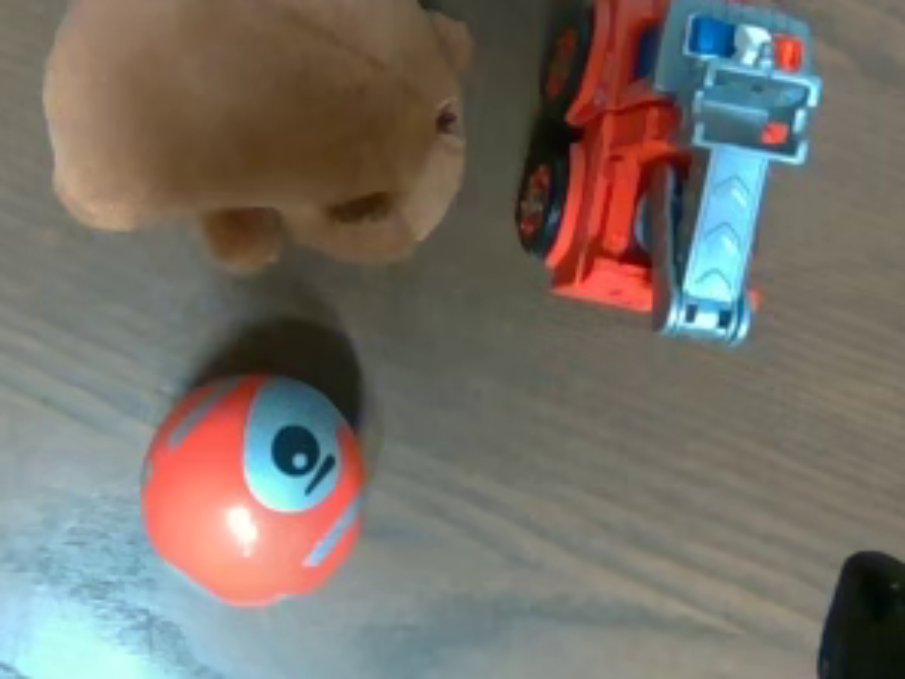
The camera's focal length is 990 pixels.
[request] If this photo were flipped top-to-bottom, on which side would the orange ball appear, right or left?
[reply] left
[request] Suppose a sheet of paper hides the photo's left half. Would most of the brown plush toy be hidden?
[reply] yes
[request] If the camera pans steadily, which direction, left or right, keeps the brown plush toy in view the longest?
[reply] left
[request] Tearing strips off a print of this image starting at its top, which of the orange ball or the brown plush toy is torn away first?
[reply] the brown plush toy
